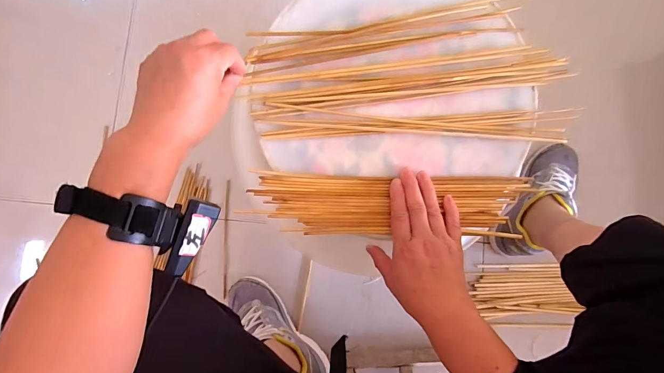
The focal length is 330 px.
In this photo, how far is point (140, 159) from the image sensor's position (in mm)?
259

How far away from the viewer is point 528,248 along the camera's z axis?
603 mm

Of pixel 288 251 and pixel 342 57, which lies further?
pixel 288 251

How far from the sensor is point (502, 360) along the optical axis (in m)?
0.308

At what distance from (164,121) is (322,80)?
0.629 ft

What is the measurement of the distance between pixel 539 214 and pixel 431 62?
0.369 m

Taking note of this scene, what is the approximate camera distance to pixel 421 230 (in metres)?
0.359

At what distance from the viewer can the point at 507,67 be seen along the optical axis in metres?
0.393

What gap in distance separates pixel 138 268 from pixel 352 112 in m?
0.266

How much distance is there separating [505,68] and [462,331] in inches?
11.84

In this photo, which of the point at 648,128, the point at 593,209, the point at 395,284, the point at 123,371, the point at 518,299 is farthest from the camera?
the point at 593,209

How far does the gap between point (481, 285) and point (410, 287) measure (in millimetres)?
401

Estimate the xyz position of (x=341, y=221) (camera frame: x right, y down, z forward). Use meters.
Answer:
(0.011, 0.039, 0.382)

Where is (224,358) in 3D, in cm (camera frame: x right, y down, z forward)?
(-12.4, 19.8, 38.8)

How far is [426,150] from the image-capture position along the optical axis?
39.4cm

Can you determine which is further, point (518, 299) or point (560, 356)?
point (518, 299)

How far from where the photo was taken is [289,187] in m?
0.380

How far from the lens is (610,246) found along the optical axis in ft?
1.234

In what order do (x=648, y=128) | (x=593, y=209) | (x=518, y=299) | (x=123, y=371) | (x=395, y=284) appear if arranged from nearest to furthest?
1. (x=123, y=371)
2. (x=395, y=284)
3. (x=518, y=299)
4. (x=648, y=128)
5. (x=593, y=209)

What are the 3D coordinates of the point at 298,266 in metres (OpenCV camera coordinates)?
(-0.068, 0.165, 0.693)

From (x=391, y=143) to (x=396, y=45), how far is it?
0.394 feet

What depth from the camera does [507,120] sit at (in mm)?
384

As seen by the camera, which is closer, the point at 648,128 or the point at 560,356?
the point at 560,356
